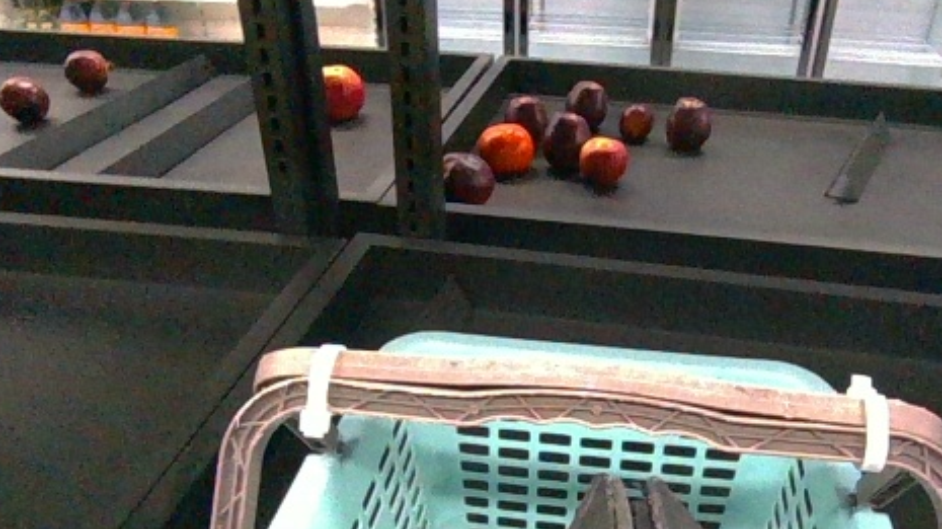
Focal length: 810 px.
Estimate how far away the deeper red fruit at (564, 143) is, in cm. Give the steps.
Actual size ~ 9.4 cm
Edge pixels: (555, 168), (576, 113)
Apparent size = sqrt((576 - 555)**2 + (168 - 113)**2) = 59 px
Distance = focal length * actual size / apparent size = 810 * 9.4 / 59 = 129.1 cm
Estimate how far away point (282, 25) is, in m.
0.826
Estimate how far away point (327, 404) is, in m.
0.305
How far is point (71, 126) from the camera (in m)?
1.331
